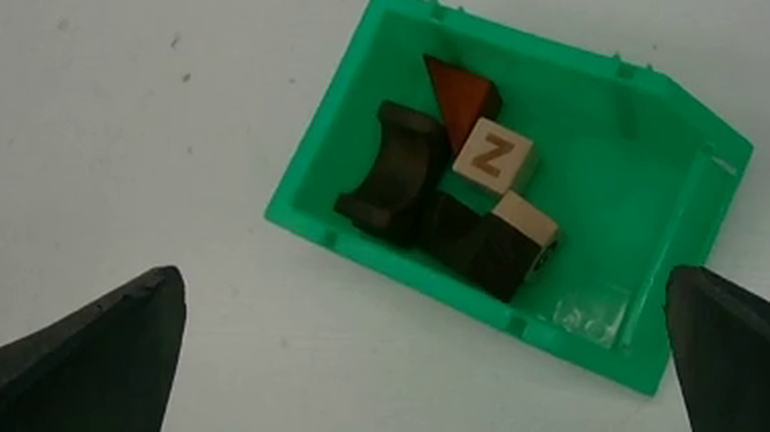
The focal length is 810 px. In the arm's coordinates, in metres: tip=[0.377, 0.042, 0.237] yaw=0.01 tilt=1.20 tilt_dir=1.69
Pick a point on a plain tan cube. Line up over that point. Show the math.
Plain tan cube: at (494, 160)
Where the gripper would land: (570, 355)
Gap right in the picture ≈ -0.032 m
Gap up in the picture ≈ 0.091 m
Picture right, in the arm's axes = (cos(yaw), sin(yaw)) = (cos(0.01), sin(0.01)) = (1.000, 0.010)
Picture up, in the arm's axes = (-sin(yaw), cos(yaw)) = (-0.010, 1.000)
Move = gap right · picture right + gap up · picture up = -0.032 · (1.000, 0.010) + 0.091 · (-0.010, 1.000) = (-0.033, 0.091) m
Target = tip + move = (0.377, 0.042) + (-0.033, 0.091) = (0.344, 0.133) m
Distance to move = √((-0.033)² + 0.091²) = 0.097 m
Lined up before moving (within 0.02 m)? 0.097 ≥ 0.02, so no
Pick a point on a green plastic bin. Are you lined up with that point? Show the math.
Green plastic bin: at (639, 170)
Where the gripper would land: (570, 355)
Gap right in the picture ≈ 0.034 m
Gap up in the picture ≈ 0.090 m
Picture right, in the arm's axes = (cos(yaw), sin(yaw)) = (cos(0.01), sin(0.01)) = (1.000, 0.010)
Picture up, in the arm's axes = (-sin(yaw), cos(yaw)) = (-0.010, 1.000)
Move = gap right · picture right + gap up · picture up = 0.034 · (1.000, 0.010) + 0.090 · (-0.010, 1.000) = (0.033, 0.090) m
Target = tip + move = (0.377, 0.042) + (0.033, 0.090) = (0.410, 0.132) m
Distance to move = √(0.033² + 0.090²) = 0.096 m
Lined up (within 0.02 m)? 0.096 ≥ 0.02, so no
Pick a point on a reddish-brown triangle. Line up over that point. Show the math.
Reddish-brown triangle: at (467, 95)
Where the gripper would land: (570, 355)
Gap right in the picture ≈ -0.044 m
Gap up in the picture ≈ 0.125 m
Picture right, in the arm's axes = (cos(yaw), sin(yaw)) = (cos(0.01), sin(0.01)) = (1.000, 0.010)
Picture up, in the arm's axes = (-sin(yaw), cos(yaw)) = (-0.010, 1.000)
Move = gap right · picture right + gap up · picture up = -0.044 · (1.000, 0.010) + 0.125 · (-0.010, 1.000) = (-0.045, 0.125) m
Target = tip + move = (0.377, 0.042) + (-0.045, 0.125) = (0.332, 0.167) m
Distance to move = √((-0.045)² + 0.125²) = 0.133 m
Lined up before moving (within 0.02 m)? 0.133 ≥ 0.02, so no
